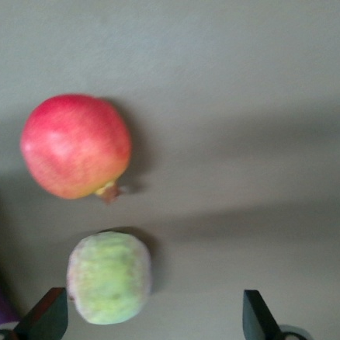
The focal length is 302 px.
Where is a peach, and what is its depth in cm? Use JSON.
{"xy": [109, 277], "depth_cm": 23.7}
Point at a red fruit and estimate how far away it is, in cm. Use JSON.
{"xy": [76, 146], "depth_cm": 20.0}
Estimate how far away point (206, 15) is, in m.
0.22
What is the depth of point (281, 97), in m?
0.23
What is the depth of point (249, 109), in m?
0.24
